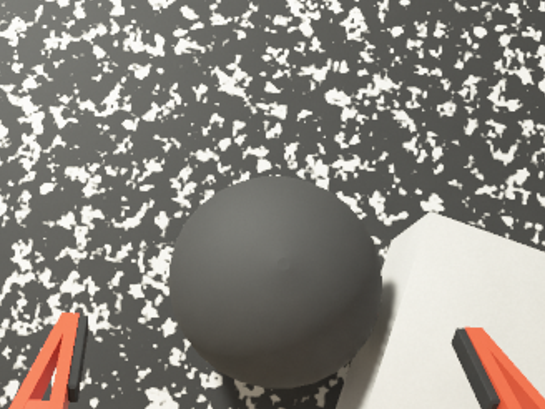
Pick the farther one: the surface at [274, 115] or the block at [421, 373]. Answer in a sentence.
Between the surface at [274, 115] and the block at [421, 373], the one lying at greater depth is the surface at [274, 115].
Could you tell me how far apart the block at [421, 373] and the ball at [276, 281] really are? Roughly is fine. Reply in plain English.
Straight-line distance, the block at [421, 373] to the ball at [276, 281]: 0.04 metres.
Find the distance between the surface at [57, 77] and the camera. Roughly is fine. Answer in a sentence.
Looking through the camera, the surface at [57, 77] is about 0.23 metres away.
Now find how far the surface at [274, 115] is from the surface at [57, 77]. Roughly is fine. Answer in a sentence.
As the crow flies, the surface at [57, 77] to the surface at [274, 115] is 0.08 metres.
Please report the distance between the lens and the ball at [276, 281]. Roughly is fine. Answer in a sentence.
The range from the camera to the ball at [276, 281] is 0.16 metres.
